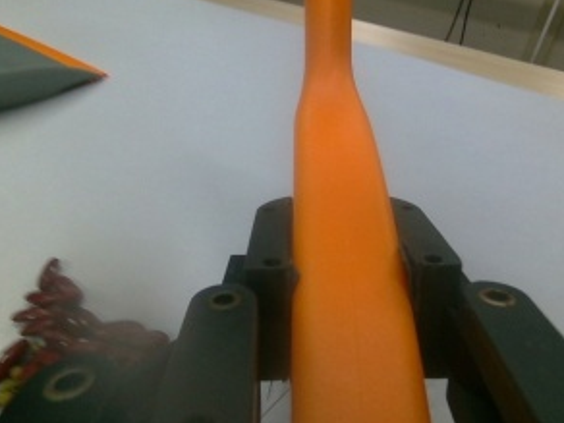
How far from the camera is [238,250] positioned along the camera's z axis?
185mm

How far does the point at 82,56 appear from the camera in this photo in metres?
0.330

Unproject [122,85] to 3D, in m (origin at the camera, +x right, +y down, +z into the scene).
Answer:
(-0.111, -0.088, 0.296)

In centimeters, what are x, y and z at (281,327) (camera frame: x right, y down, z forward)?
(0.0, 2.1, 7.8)

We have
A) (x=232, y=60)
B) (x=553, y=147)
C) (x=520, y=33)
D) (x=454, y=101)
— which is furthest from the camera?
(x=520, y=33)

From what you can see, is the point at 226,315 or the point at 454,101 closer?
the point at 226,315

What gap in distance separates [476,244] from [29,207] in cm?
21.0

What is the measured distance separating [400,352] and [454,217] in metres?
0.146

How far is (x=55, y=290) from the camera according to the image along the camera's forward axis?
0.549ft

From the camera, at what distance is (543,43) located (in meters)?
1.168

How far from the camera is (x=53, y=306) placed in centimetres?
16.0

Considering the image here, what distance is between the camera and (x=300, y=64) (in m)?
0.318

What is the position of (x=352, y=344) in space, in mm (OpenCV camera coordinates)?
(12, 22, 70)

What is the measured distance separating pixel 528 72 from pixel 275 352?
0.380 m

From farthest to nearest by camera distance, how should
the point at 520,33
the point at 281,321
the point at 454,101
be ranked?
1. the point at 520,33
2. the point at 454,101
3. the point at 281,321

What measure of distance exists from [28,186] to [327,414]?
21.0 centimetres

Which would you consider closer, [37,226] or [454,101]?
[37,226]

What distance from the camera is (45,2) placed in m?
0.421

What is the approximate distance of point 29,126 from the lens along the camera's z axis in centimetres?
25.8

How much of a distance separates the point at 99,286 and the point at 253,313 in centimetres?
12.5

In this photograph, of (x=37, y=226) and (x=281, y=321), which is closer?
(x=281, y=321)

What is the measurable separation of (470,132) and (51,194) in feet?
0.776

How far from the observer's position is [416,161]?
0.755 feet
